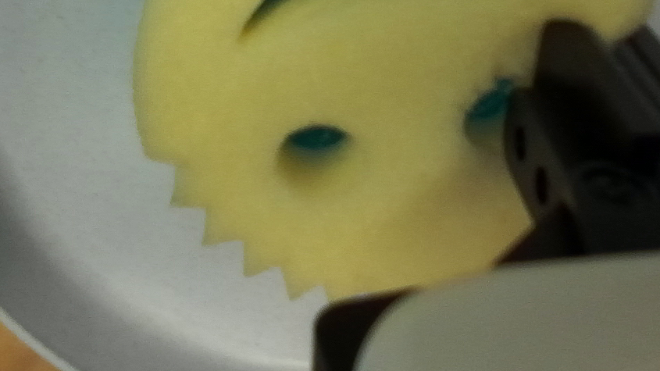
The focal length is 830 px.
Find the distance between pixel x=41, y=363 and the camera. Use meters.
Approximately 0.247 m.

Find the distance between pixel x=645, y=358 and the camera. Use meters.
Approximately 0.073 m.

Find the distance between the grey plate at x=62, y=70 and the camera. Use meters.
Approximately 0.186 m.

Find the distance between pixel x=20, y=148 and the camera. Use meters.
Approximately 0.197 m.

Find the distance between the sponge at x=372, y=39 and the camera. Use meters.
Approximately 0.146 m.

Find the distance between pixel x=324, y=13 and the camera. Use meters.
Approximately 0.142 m.

